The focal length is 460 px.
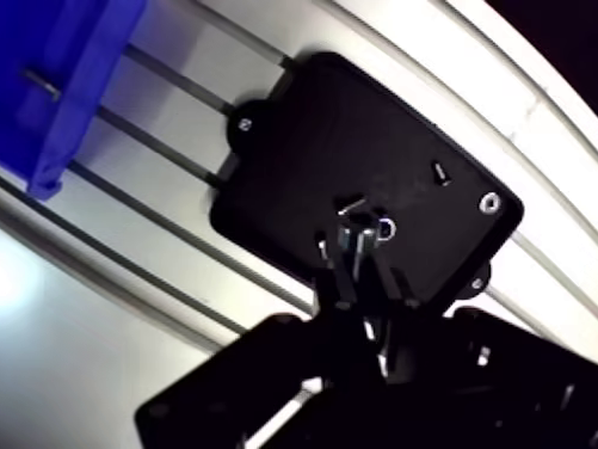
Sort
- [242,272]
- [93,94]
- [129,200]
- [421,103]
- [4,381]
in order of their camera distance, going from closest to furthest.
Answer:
1. [93,94]
2. [421,103]
3. [129,200]
4. [242,272]
5. [4,381]

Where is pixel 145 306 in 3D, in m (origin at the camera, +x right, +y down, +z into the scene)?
(-0.129, 0.069, 0.366)

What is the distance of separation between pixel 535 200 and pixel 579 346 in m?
0.188

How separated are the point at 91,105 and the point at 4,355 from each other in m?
0.276

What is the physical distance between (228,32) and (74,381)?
34.4 cm

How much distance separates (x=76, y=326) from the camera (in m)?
0.363

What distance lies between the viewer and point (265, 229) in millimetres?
339

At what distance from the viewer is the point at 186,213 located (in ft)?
1.107

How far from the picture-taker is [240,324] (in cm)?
37.5

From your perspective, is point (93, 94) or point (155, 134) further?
point (155, 134)

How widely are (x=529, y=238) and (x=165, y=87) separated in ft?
1.023

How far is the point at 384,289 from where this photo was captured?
15.1 cm

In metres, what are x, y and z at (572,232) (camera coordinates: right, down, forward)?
(0.241, 0.006, 0.352)

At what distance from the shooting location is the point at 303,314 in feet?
1.227

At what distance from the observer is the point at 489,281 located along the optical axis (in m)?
0.357

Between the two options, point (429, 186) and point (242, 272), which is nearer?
point (429, 186)

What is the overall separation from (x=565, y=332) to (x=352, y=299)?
1.183 feet

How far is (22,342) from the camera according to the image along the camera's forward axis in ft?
1.213

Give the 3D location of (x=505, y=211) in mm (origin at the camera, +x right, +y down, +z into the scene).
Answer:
(164, -10, 338)

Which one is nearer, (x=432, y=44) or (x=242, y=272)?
(x=432, y=44)

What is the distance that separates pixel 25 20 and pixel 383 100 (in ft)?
0.883

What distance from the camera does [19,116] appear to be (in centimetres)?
30.0

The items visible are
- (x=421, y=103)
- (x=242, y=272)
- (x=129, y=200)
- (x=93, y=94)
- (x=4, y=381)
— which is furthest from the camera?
(x=4, y=381)
